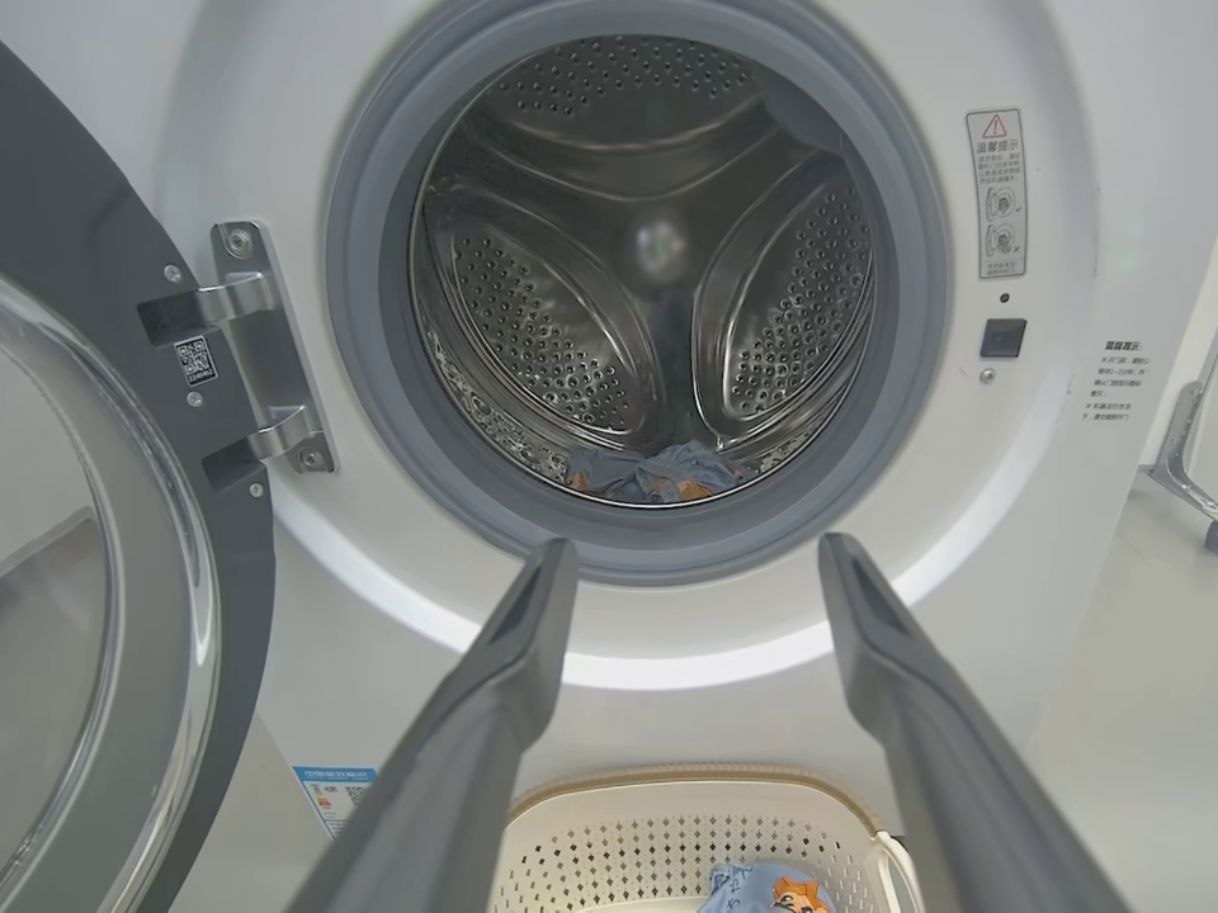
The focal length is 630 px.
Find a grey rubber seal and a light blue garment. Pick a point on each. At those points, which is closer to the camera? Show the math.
Grey rubber seal: pixel (711, 540), depth ≈ 39.8 cm
Light blue garment: pixel (732, 876), depth ≈ 50.4 cm
Comparison: 39.8 < 50.4
Closer: grey rubber seal
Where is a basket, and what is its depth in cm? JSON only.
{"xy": [619, 835], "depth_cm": 49.0}
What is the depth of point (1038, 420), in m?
0.334
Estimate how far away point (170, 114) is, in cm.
26.0
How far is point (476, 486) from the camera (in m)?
0.373
